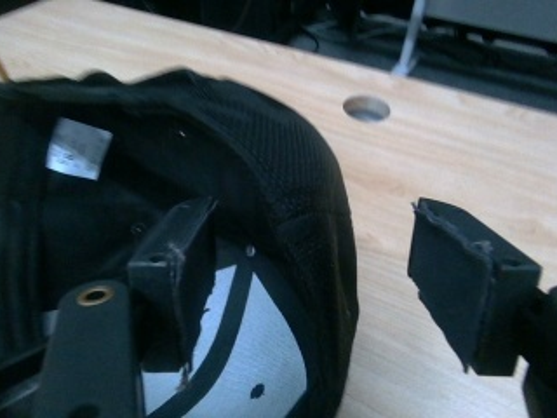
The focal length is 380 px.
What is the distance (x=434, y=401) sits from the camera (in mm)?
208

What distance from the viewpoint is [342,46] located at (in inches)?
72.99

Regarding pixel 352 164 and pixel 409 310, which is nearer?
pixel 409 310

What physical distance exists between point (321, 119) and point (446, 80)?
149.4 centimetres

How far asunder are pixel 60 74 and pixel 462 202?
45.6 centimetres

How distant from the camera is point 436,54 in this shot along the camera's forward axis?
5.874 ft

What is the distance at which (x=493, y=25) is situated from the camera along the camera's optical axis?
1.418 meters

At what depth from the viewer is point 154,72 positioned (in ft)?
1.467

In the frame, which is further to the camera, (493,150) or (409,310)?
(493,150)

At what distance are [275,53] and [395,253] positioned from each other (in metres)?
0.324

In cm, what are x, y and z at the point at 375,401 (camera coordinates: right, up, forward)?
(5.3, -10.6, 20.7)

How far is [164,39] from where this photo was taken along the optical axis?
0.508 meters

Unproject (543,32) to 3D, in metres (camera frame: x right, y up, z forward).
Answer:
(0.953, 0.635, 1.353)

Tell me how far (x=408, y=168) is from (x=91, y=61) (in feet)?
1.298

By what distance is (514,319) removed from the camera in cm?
7.0

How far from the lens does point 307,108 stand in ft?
1.306

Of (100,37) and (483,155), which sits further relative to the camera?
(100,37)
